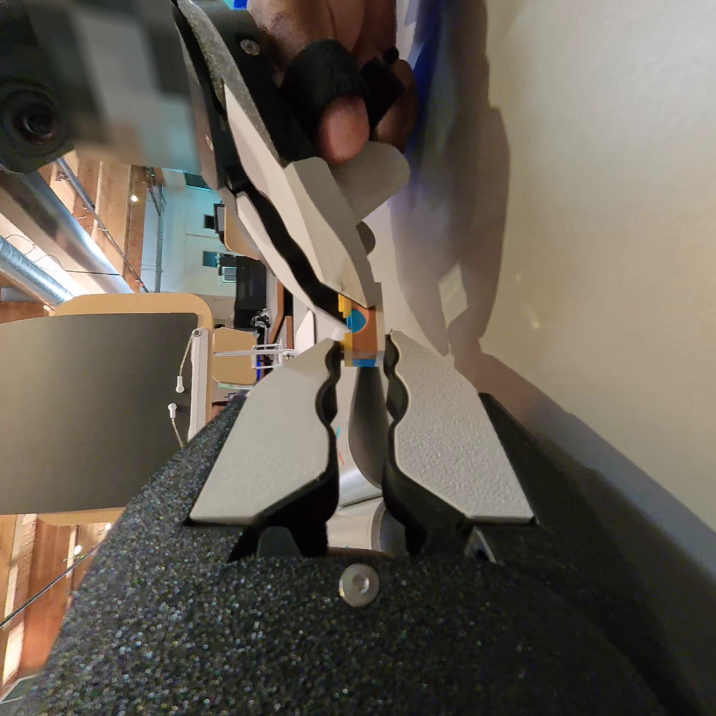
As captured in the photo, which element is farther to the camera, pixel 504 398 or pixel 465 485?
pixel 504 398

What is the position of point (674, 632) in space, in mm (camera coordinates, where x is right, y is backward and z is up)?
(74, -74, -64)

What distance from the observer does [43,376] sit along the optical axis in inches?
19.54

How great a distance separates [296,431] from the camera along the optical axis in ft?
0.27

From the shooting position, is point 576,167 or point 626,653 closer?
point 626,653

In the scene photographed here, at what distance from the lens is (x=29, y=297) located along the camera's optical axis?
348.9 centimetres

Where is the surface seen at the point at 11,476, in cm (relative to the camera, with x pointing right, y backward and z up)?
(-49.2, -46.6, -17.0)

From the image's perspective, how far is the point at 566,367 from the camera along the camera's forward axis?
3.99 inches

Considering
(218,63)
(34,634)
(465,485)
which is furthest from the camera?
(34,634)

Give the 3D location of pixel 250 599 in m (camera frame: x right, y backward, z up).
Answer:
(-0.016, -0.048, -0.036)

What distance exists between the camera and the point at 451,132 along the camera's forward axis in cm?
16.3

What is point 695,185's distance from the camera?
73 millimetres

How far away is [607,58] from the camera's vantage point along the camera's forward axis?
0.304 ft

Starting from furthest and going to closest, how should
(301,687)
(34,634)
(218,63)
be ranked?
(34,634) > (218,63) > (301,687)

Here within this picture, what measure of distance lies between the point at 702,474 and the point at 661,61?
10.0cm

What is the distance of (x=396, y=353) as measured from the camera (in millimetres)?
114

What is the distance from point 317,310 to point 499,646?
0.13 metres

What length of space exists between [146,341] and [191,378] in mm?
91

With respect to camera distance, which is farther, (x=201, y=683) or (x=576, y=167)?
(x=576, y=167)

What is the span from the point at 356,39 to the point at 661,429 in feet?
0.64

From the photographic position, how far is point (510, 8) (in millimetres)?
128

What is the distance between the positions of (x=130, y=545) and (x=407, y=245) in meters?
0.19

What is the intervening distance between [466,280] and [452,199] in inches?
1.75
